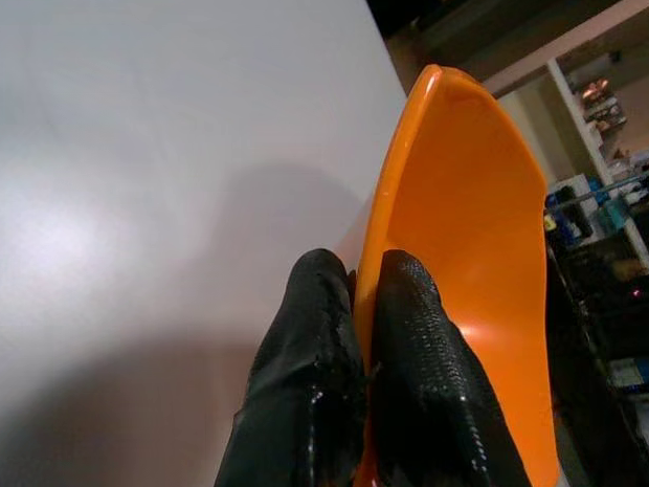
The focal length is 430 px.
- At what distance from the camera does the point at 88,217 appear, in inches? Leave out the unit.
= 6.4
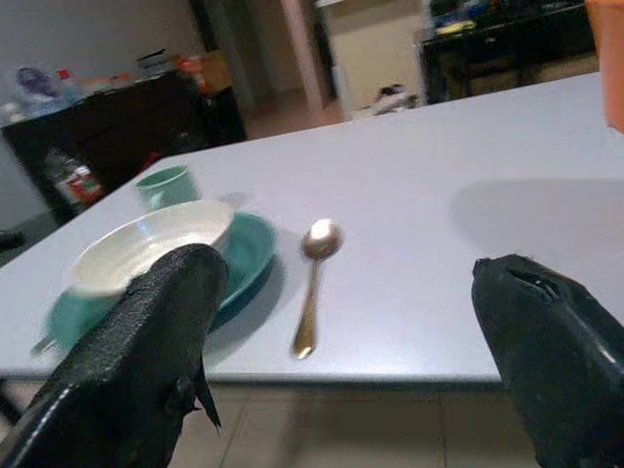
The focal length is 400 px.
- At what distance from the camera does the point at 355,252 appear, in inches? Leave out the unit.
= 15.5
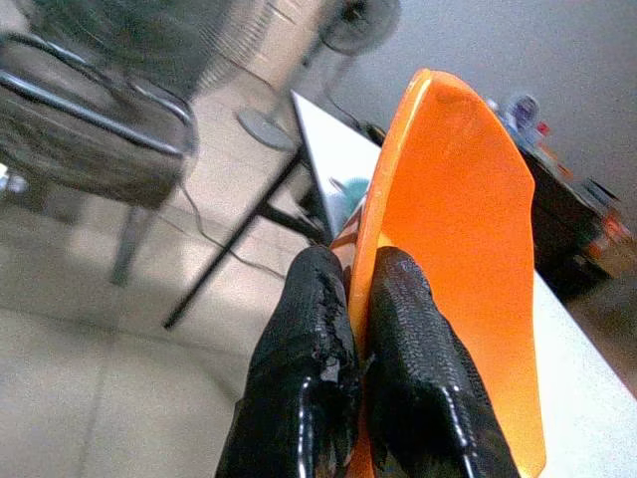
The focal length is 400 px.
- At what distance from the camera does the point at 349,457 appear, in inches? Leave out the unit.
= 2.5
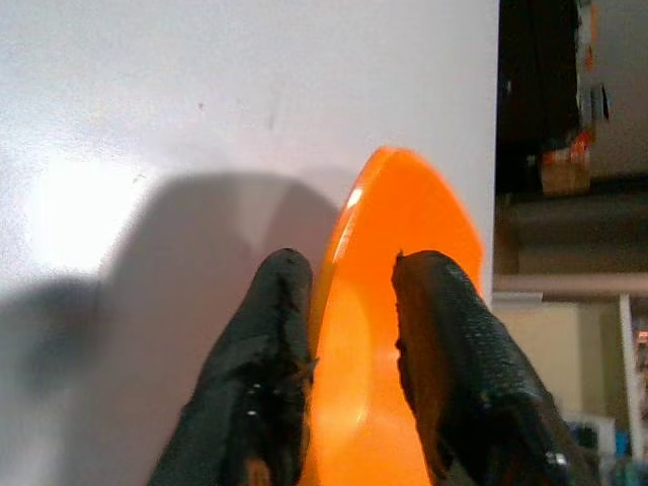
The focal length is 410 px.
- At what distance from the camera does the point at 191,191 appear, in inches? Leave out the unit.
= 5.0
